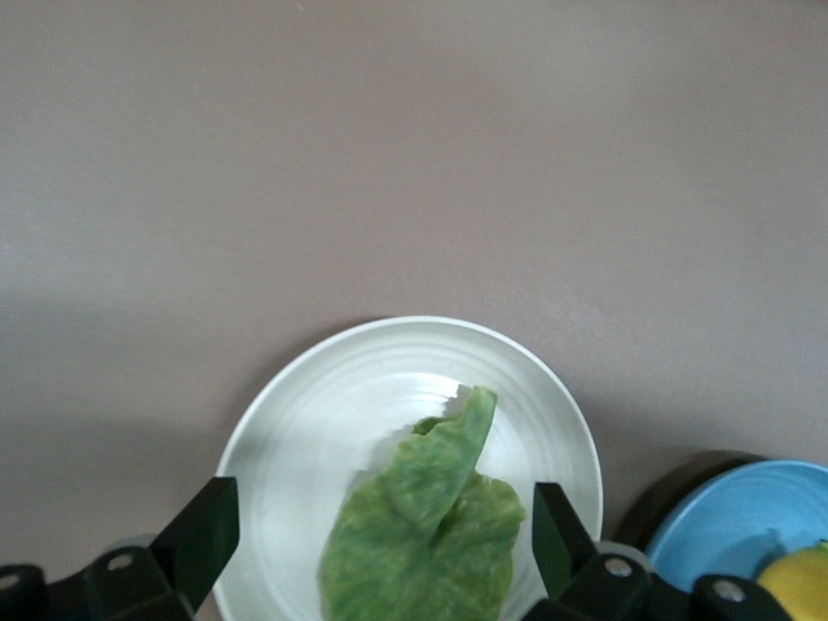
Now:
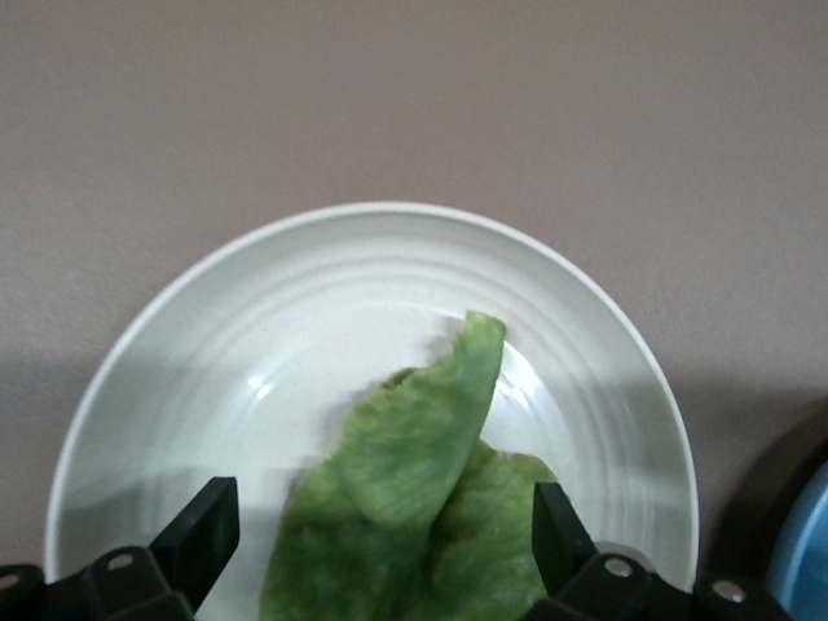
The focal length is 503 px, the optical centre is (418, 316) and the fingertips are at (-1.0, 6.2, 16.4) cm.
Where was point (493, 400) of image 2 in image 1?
[485, 444]
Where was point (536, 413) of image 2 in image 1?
[509, 451]
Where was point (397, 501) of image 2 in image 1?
[420, 505]
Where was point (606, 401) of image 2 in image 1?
[554, 448]
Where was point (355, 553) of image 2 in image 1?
[388, 535]
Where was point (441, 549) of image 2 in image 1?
[442, 535]
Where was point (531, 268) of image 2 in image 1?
[517, 361]
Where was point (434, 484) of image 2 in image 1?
[445, 496]
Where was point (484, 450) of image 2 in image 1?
[475, 475]
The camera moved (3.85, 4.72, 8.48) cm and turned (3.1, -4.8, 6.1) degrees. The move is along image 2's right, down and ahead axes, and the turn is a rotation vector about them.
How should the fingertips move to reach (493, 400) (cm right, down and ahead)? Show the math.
In image 1: (485, 444)
Lens distortion: small
Corrected for the turn = (485, 444) rotated by (-3.1, 4.8, -6.1) degrees = (545, 465)
Disparity in y = 465 − 400 = 65 px
Pixels from centre = 465 − 316 = 149 px
Depth = (focal length × move down − pixels from centre × move ahead) / disparity = (503 × 4.72 − 149 × 8.48) / 65 = (2374.16 − 1263.52) / 65 = 1110.64 / 65 = 17.1 cm
Right of the camera = (x − centre x) × depth / focal length = (493 − 418) × 17.1 / 503 = 2.5 cm
Down from the camera = (y − centre y) × depth / focal length = (400 − 316) × 17.1 / 503 = 2.9 cm
Offset = (right, down, depth) − fingertips = (2.5, 2.9, 17.1) − (-1.0, 6.2, 16.4) = (3.5, -3.3, 0.7) cm
Is that point where the fingertips would close? no
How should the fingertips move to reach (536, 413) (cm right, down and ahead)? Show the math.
In image 1: (509, 451)
Lens distortion: small
Corrected for the turn = (509, 451) rotated by (-3.1, 4.8, -6.1) degrees = (571, 470)
Disparity in y = 470 − 413 = 57 px
Pixels from centre = 470 − 316 = 154 px
Depth = (focal length × move down − pixels from centre × move ahead) / disparity = (503 × 4.72 − 154 × 8.48) / 57 = (2374.16 − 1305.92) / 57 = 1068.24 / 57 = 18.7 cm
Right of the camera = (x − centre x) × depth / focal length = (536 − 418) × 18.7 / 503 = 4.4 cm
Down from the camera = (y − centre y) × depth / focal length = (413 − 316) × 18.7 / 503 = 3.6 cm
Offset = (right, down, depth) − fingertips = (4.4, 3.6, 18.7) − (-1.0, 6.2, 16.4) = (5.4, -2.6, 2.3) cm
Is that point where the fingertips would close? no
